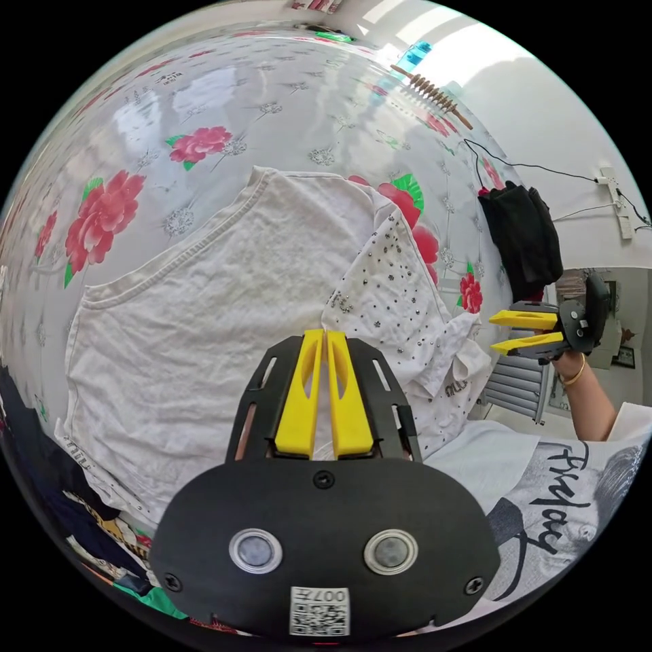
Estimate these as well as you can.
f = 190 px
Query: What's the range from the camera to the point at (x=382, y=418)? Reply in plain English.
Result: 7cm from the camera.
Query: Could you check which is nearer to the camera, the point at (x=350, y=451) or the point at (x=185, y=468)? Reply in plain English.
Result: That would be the point at (x=350, y=451).
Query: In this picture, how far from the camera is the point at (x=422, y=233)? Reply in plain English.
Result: Close to 28cm.
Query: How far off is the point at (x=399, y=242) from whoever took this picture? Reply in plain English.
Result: Somewhere near 24cm.
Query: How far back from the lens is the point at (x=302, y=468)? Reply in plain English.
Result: 5cm or so.
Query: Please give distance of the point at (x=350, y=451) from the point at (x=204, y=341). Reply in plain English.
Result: About 19cm apart.
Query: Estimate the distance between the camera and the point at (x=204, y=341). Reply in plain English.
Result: Estimated at 18cm.
